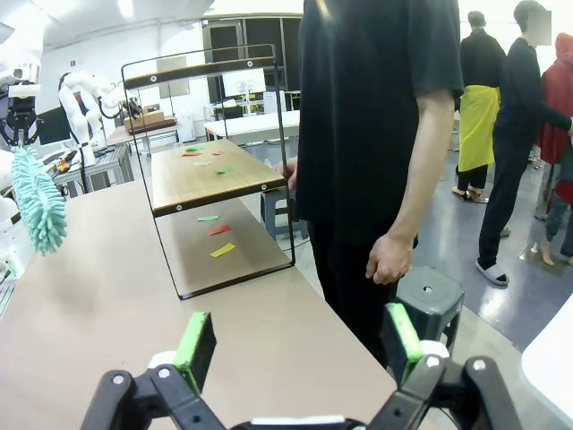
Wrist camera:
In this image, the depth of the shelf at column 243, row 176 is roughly 525 millimetres.
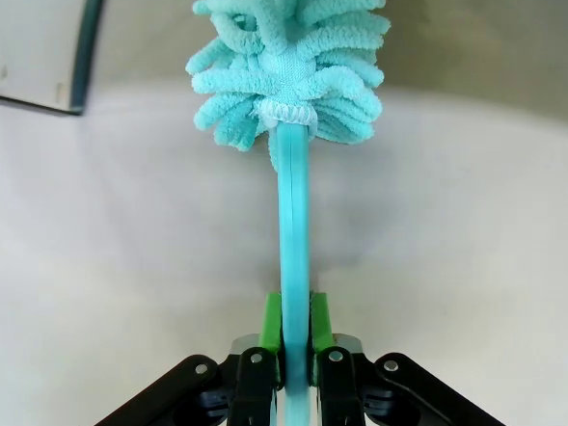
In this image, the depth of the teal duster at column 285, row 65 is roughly 110 millimetres.
